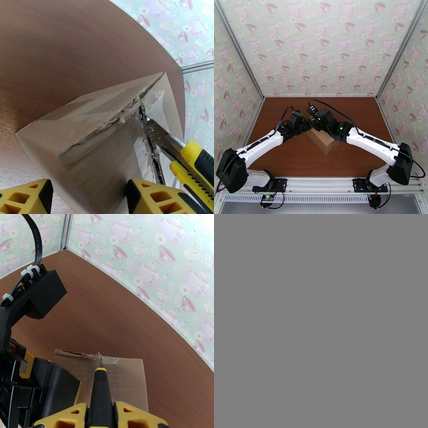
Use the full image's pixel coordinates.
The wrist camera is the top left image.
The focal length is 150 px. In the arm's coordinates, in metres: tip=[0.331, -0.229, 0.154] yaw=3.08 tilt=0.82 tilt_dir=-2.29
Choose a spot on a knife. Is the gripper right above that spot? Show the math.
Knife: pixel (204, 165)
Going straight down, the gripper lands at: (94, 183)
Gap right in the image ≈ 0.034 m
Gap up in the image ≈ 0.013 m
Image right, in the arm's axes = (cos(yaw), sin(yaw)) = (cos(3.08), sin(3.08)) = (-0.998, 0.062)
Image up, in the arm's axes = (-sin(yaw), cos(yaw)) = (-0.062, -0.998)
Move = gap right × image right + gap up × image up = 0.034 × (-0.998, 0.062) + 0.013 × (-0.062, -0.998) = (-0.035, -0.011) m
New position = tip + move = (0.331, -0.229) + (-0.035, -0.011) = (0.296, -0.240) m
Distance to move = √((-0.035)² + (-0.011)²) = 0.037 m
Lined up (within 0.02 m)? 0.037 ≥ 0.02, so no
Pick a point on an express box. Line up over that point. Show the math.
Express box: pixel (98, 141)
Going straight down, the gripper lands at: (94, 183)
Gap right in the image ≈ -0.010 m, ignoring height (the point only appears right of the landing spot because of the viewpoint)
Gap up in the image ≈ 0.030 m
Image right, in the arm's axes = (cos(yaw), sin(yaw)) = (cos(3.08), sin(3.08)) = (-0.998, 0.062)
Image up, in the arm's axes = (-sin(yaw), cos(yaw)) = (-0.062, -0.998)
Move = gap right × image right + gap up × image up = -0.010 × (-0.998, 0.062) + 0.030 × (-0.062, -0.998) = (0.008, -0.031) m
New position = tip + move = (0.331, -0.229) + (0.008, -0.031) = (0.339, -0.260) m
Distance to move = √(0.008² + (-0.031)²) = 0.032 m
Lined up before moving (within 0.02 m)? 0.032 ≥ 0.02, so no
